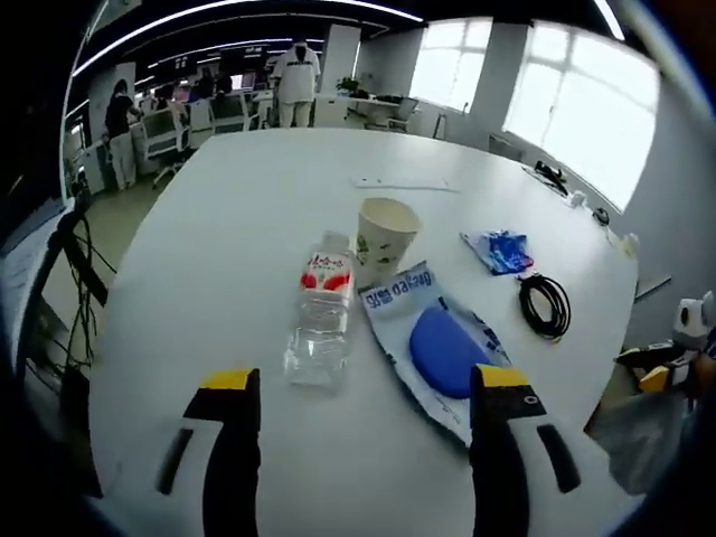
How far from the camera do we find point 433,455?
148 millimetres

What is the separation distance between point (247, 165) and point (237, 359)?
49.2 cm

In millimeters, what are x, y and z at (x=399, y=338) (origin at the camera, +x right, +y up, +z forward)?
(34, -71, 222)

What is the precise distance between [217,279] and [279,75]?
2.706 meters

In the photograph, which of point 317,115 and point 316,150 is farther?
point 317,115

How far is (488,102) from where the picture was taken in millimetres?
2243

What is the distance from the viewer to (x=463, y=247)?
1.219 ft

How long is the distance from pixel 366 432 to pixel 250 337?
14.0 centimetres

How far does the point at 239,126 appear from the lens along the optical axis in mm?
1938

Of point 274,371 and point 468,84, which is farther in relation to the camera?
point 468,84

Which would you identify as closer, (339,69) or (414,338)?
(414,338)

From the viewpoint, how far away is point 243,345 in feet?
0.647

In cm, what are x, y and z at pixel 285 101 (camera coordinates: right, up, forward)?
(-86.0, 178.8, 200.2)

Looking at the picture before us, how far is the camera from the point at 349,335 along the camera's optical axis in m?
0.228

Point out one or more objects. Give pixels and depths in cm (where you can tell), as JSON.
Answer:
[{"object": "white table", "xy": [224, 224], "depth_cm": 32.0}, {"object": "clear water bottle", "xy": [321, 316]}, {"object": "small blue packet", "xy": [499, 251], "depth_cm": 36.4}, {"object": "coiled black cable", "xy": [545, 304]}, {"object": "paper cup", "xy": [385, 237], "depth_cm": 23.7}, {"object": "thin white sheet", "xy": [401, 181], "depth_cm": 52.6}]

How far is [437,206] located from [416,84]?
14.841 ft

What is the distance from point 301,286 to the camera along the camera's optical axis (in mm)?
201

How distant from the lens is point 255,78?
2.107 m
